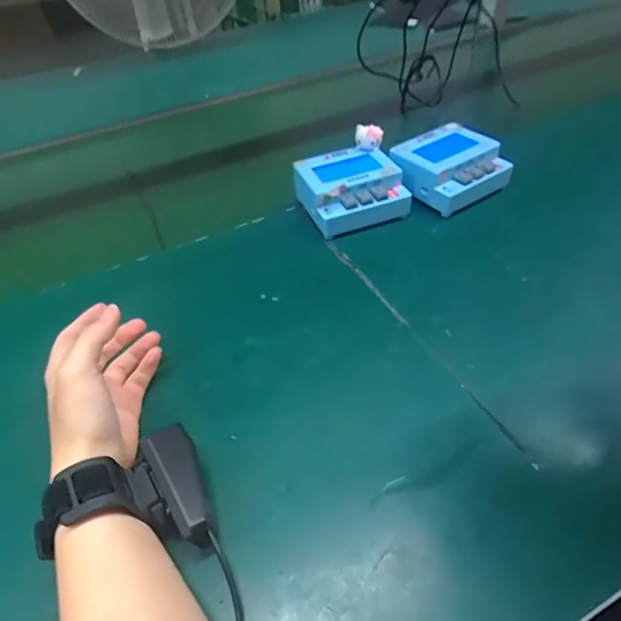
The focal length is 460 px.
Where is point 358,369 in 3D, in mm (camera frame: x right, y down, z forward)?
(39, 48, 375)

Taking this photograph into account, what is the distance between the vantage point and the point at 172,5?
3.677ft

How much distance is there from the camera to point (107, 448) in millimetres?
279

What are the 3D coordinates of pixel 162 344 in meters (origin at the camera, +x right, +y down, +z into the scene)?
(-0.132, 0.030, 0.411)

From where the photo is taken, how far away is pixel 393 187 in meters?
0.496

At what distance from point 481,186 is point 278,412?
1.088ft

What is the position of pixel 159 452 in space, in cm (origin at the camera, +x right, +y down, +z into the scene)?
(-9.4, 8.8, 28.7)

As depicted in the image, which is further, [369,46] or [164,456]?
[369,46]

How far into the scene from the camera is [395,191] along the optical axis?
0.497m

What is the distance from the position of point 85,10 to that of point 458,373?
44.31 inches

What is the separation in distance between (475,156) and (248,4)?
4.523 feet

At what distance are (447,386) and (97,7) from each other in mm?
1128

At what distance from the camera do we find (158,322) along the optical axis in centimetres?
43.3

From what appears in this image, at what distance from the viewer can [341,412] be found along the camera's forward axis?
0.356 m

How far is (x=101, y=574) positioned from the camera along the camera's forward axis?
0.224 meters

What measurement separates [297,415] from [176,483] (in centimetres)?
10.6

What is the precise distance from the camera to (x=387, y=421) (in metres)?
0.349

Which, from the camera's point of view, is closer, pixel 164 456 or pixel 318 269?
pixel 164 456

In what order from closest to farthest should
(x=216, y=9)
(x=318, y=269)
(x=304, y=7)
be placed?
(x=318, y=269), (x=216, y=9), (x=304, y=7)

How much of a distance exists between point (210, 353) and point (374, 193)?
0.240m

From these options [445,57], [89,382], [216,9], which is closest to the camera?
[89,382]

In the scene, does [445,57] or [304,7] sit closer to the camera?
[445,57]

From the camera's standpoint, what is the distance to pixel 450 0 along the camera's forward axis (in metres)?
1.074
